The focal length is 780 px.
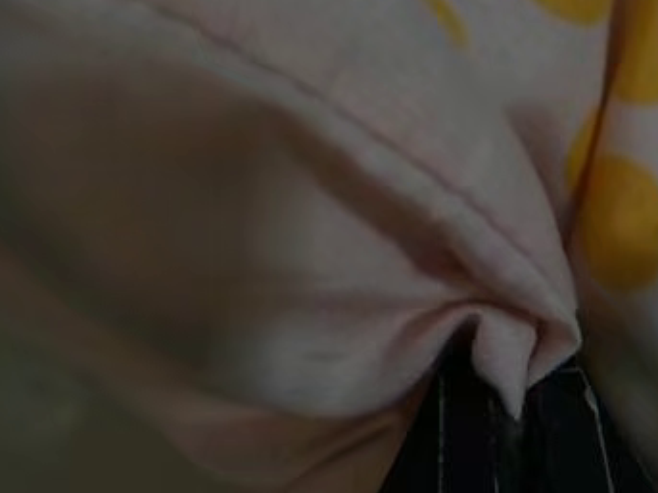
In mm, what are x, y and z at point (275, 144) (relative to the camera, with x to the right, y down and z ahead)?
(-5, -9, 74)

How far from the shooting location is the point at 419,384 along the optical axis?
8.7 centimetres

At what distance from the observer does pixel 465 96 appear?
7.9 cm

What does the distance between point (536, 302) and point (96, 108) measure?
4.7cm

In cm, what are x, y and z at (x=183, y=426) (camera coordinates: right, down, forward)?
(-1.8, 2.2, 10.0)

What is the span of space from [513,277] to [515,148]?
1.4 centimetres

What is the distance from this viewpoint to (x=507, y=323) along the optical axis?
8.1 cm

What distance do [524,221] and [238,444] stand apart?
1.80 inches

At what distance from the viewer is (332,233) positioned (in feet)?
0.261

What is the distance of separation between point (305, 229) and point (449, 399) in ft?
0.075

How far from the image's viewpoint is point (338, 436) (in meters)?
0.094

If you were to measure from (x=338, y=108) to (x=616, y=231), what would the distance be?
0.037m

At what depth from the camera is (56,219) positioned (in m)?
0.090

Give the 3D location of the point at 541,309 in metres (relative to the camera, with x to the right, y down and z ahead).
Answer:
(0.023, 0.007, 0.081)

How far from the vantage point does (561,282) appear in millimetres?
82

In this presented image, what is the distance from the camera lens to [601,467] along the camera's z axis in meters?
0.071

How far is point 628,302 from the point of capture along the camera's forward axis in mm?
85

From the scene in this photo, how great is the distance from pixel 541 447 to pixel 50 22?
0.059 m
